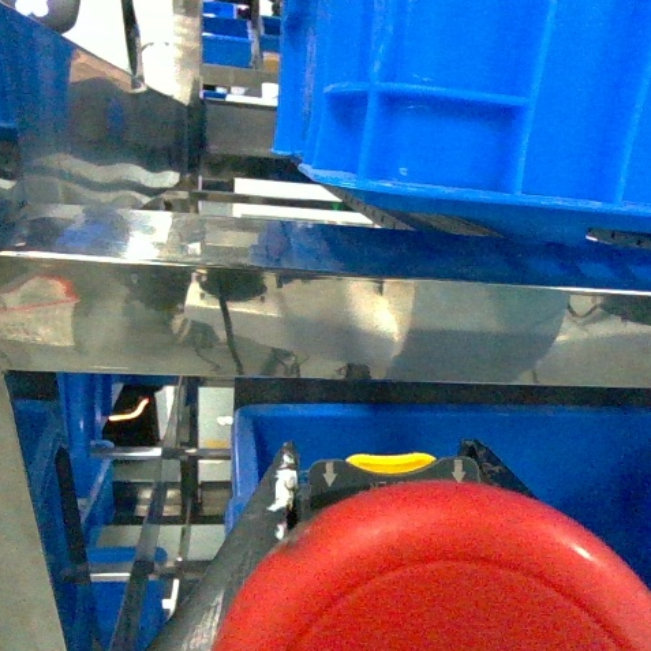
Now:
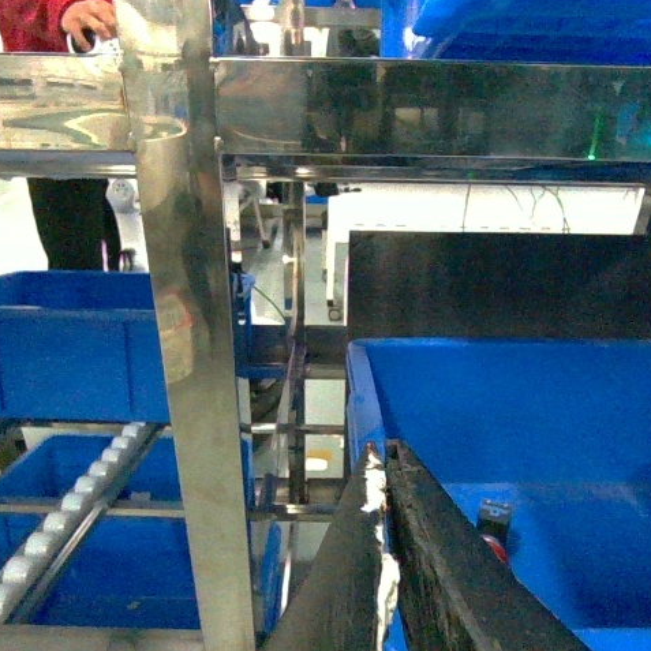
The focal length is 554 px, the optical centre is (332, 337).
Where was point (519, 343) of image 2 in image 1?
[419, 413]
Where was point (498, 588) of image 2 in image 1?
on the gripper
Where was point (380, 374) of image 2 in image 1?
[269, 446]
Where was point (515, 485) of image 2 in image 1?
hidden
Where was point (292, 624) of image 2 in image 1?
on the gripper
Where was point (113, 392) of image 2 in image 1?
out of view
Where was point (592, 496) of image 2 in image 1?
hidden
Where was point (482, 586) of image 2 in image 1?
on the gripper
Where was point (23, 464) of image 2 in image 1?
out of view
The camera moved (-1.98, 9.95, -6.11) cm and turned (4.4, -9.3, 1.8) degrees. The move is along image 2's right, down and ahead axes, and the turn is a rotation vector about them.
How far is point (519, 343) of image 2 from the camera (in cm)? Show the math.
In image 1: (419, 413)
Lens distortion: small
Without the rotation = (419, 413) rotated by (-4.4, 9.3, -1.8) degrees = (520, 457)
Shift in y = 457 − 343 = 114 px
Pixels from centre = 457 − 337 = 120 px
Depth = (focal length × move down − pixels from centre × move ahead) / shift = (554 × 9.95 − 120 × (-6.11)) / 114 = (5512.3 − (-733.2)) / 114 = 6245.5 / 114 = 54.8 cm
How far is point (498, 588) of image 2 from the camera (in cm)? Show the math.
In image 1: it moves with the camera, so can't triangulate
Estimated depth ≈ 6.5 cm
